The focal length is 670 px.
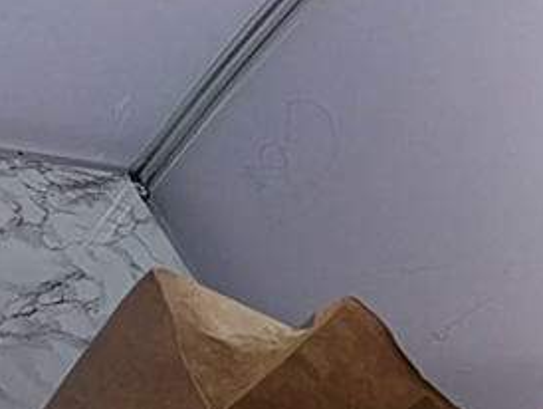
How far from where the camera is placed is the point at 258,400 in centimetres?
23.2

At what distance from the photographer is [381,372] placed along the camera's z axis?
0.233 meters

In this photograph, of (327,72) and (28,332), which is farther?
(327,72)

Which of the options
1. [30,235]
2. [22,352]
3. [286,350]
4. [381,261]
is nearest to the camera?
[286,350]

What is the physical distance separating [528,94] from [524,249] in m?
0.172

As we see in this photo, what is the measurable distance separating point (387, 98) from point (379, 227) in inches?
6.11

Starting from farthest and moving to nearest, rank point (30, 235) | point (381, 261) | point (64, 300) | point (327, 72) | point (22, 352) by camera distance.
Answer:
point (327, 72) → point (381, 261) → point (30, 235) → point (64, 300) → point (22, 352)

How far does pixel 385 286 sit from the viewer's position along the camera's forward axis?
76.8 centimetres

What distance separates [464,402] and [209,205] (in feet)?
1.414

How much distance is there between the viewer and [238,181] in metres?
0.897

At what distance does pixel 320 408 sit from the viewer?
0.772 ft

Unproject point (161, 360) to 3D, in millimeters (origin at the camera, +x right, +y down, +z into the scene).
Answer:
(-32, 43, 184)

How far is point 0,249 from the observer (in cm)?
62.3

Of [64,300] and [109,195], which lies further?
[109,195]

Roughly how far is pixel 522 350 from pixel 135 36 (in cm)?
57.1

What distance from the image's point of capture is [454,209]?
2.394ft

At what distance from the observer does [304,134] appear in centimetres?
84.8

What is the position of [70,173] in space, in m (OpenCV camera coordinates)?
(-0.252, -0.041, 0.816)

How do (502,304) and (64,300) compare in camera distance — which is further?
(502,304)

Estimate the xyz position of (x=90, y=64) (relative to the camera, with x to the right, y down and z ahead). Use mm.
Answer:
(-217, -166, 768)

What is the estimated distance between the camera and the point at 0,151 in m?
0.745

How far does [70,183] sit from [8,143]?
3.60 inches

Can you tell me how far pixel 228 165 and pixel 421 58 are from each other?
296mm
